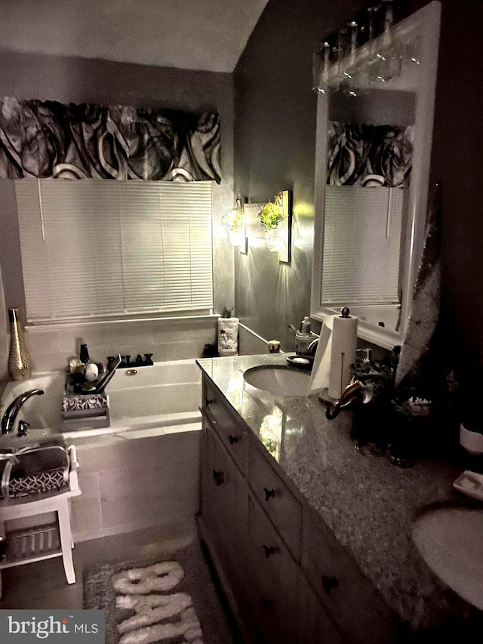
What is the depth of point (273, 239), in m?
2.59
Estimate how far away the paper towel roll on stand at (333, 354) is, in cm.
157.4
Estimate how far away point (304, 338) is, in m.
2.09
